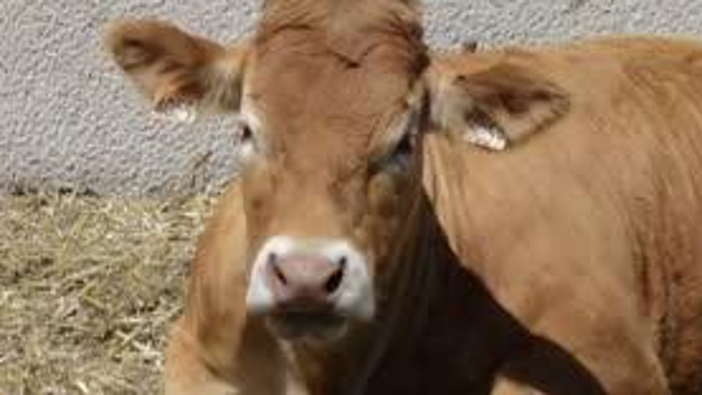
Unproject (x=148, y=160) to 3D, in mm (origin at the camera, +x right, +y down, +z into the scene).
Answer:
(-698, -126, 7442)

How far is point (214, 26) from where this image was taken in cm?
729

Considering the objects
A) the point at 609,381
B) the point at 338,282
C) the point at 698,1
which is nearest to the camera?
the point at 338,282

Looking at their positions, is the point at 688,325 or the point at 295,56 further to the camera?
the point at 688,325

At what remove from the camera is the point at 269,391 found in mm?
4934

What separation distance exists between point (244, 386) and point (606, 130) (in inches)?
47.7

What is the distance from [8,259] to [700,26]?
247 cm

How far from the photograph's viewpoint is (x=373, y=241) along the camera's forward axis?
14.3 feet

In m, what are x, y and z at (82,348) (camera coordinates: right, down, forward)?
(-0.72, 0.41, 5.83)

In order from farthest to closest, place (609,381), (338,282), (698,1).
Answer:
(698,1) > (609,381) > (338,282)

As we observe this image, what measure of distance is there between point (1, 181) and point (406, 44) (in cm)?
323

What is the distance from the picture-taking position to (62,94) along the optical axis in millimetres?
7401

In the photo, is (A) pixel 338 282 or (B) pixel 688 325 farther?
(B) pixel 688 325

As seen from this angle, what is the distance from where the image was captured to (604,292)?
500 centimetres

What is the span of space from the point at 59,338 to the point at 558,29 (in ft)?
7.47

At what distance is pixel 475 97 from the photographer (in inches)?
183

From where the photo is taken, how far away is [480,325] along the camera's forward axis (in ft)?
16.0

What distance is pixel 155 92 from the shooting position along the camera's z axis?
4623 millimetres

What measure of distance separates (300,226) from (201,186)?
328cm

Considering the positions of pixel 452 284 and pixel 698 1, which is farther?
pixel 698 1

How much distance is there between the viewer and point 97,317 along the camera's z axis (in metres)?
6.05

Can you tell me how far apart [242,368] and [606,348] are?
821mm

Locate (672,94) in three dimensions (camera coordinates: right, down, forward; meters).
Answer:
(0.84, -0.27, 5.74)
